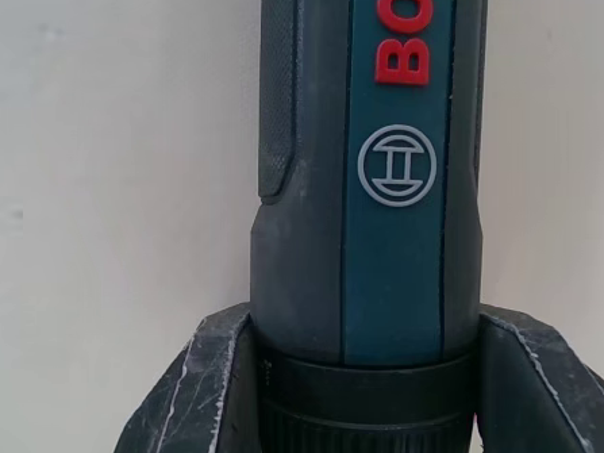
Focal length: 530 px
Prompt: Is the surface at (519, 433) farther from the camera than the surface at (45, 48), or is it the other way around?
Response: surface at (45, 48)

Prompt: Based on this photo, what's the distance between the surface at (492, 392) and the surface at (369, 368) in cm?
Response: 2.2

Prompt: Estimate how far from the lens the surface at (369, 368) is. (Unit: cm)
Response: 7.5

